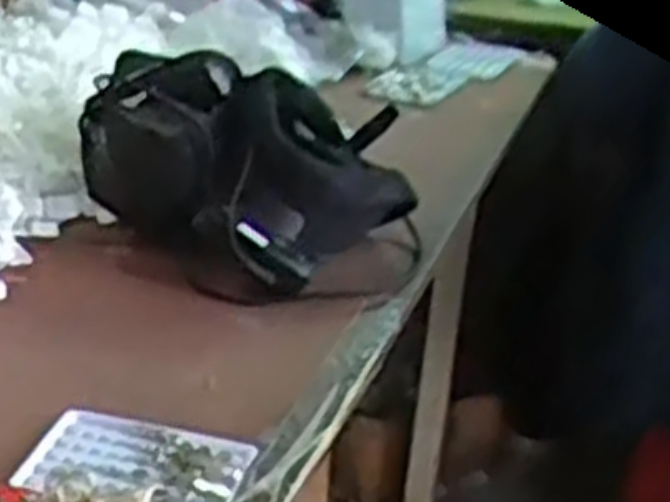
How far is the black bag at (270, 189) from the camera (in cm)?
110.1
